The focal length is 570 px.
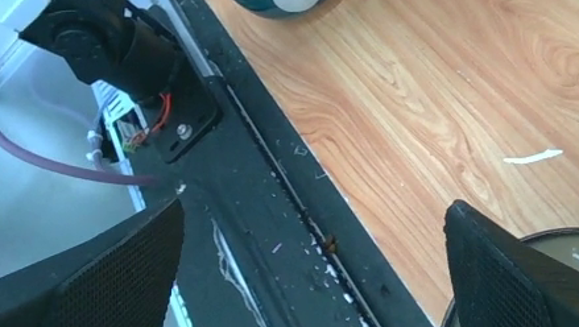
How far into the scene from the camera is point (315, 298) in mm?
385

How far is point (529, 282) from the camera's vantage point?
8.6cm

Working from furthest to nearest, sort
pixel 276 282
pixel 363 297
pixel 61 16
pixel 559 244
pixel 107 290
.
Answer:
pixel 61 16
pixel 276 282
pixel 363 297
pixel 559 244
pixel 107 290

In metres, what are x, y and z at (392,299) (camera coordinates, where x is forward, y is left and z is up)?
(0.356, -0.065, -0.085)

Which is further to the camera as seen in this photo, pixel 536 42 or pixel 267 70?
pixel 267 70

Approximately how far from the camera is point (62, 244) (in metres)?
0.57

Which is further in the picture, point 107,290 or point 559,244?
point 559,244

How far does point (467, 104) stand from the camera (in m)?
0.37

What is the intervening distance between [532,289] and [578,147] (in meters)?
0.27

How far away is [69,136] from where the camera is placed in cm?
63.6

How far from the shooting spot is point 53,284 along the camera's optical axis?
0.09 meters

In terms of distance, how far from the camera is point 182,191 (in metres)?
0.49

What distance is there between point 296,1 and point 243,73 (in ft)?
0.32

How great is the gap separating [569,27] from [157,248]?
0.31 meters

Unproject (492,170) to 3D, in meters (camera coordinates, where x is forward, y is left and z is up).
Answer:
(0.340, -0.125, -0.004)

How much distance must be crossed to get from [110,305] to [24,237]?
1.857 ft

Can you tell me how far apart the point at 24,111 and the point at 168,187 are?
12.47 inches

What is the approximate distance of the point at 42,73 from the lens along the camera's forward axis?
726mm

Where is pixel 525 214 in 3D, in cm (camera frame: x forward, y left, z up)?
(32.0, -13.7, -2.9)

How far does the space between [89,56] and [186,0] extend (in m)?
0.17

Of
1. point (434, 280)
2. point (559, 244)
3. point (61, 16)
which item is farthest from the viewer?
point (61, 16)

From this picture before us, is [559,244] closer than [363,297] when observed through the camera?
Yes

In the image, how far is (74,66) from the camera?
1.597ft
